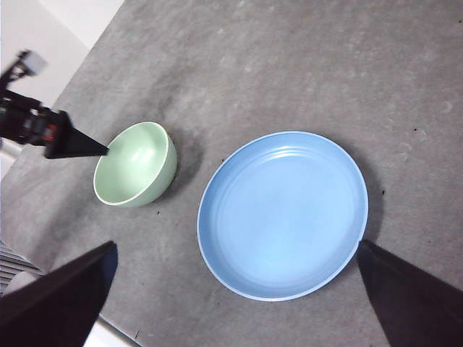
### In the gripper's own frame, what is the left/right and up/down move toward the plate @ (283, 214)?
53 mm to the right, 109 mm down

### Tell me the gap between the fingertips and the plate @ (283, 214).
about 260 mm

